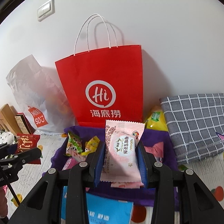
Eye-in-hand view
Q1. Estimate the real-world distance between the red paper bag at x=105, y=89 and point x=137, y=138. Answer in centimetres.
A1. 18.4

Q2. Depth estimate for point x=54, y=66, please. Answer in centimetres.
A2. 36.2

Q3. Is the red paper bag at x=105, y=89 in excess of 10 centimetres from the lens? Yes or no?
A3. Yes.

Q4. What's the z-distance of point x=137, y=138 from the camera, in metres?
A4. 0.111

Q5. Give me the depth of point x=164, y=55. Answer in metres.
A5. 0.283

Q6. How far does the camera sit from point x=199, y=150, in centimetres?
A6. 20.9

